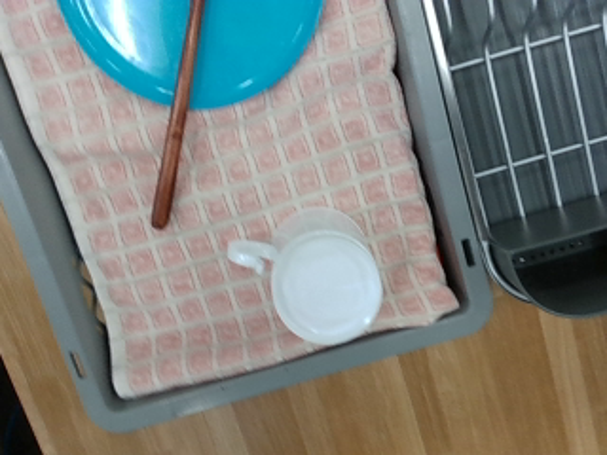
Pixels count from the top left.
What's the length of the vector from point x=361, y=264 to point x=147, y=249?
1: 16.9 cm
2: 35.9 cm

1: 16.9 cm

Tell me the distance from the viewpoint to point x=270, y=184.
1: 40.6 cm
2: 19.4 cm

1: 40.6 cm

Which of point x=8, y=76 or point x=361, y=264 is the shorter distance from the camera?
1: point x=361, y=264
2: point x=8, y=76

1: point x=361, y=264

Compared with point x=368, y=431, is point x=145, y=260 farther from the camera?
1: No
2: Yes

1: No

